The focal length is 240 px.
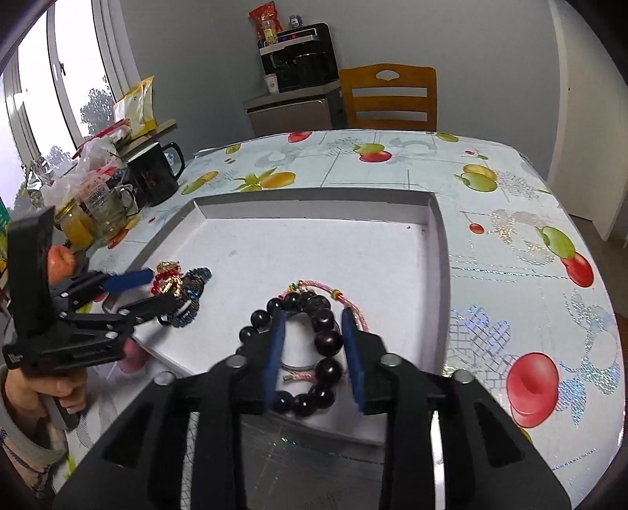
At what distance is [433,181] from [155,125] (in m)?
1.089

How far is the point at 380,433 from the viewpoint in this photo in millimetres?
104

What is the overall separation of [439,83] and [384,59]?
0.296 meters

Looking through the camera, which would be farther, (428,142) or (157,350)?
(428,142)

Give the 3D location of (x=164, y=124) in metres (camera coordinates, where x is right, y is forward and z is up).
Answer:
(-0.691, 0.860, 0.630)

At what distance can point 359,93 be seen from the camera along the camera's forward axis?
0.880 m

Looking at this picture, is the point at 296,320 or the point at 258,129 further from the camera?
the point at 258,129

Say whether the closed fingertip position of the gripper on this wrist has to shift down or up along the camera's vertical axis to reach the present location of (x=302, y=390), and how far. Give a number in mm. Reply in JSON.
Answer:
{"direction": "down", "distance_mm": 46}

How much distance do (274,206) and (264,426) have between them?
0.692 ft

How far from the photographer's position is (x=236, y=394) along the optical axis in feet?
0.214

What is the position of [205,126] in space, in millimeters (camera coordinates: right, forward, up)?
(-589, 1118, 736)

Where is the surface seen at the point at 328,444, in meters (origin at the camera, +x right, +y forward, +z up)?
(0.010, 0.107, -0.107)

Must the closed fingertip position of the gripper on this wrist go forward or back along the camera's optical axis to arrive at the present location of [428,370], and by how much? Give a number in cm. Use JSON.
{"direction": "back", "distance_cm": 1.9}

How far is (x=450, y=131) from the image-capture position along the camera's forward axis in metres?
0.989

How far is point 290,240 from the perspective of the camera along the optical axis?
0.236 meters

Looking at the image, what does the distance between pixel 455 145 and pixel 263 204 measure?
1.156 ft

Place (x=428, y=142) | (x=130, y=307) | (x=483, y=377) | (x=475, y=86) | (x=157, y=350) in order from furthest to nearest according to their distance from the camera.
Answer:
(x=475, y=86)
(x=428, y=142)
(x=157, y=350)
(x=130, y=307)
(x=483, y=377)

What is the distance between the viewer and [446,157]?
0.315m

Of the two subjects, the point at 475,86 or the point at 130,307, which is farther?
the point at 475,86

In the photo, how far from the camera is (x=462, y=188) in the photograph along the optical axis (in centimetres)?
24.9

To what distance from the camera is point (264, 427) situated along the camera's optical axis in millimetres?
121

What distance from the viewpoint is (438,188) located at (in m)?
0.258

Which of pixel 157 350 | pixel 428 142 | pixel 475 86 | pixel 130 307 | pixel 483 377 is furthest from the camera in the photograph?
pixel 475 86

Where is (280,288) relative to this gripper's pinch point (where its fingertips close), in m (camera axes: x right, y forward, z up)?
(-0.025, 0.067, 0.011)

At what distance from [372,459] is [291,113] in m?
1.097

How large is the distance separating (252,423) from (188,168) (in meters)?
0.607

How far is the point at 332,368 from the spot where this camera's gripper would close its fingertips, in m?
0.027
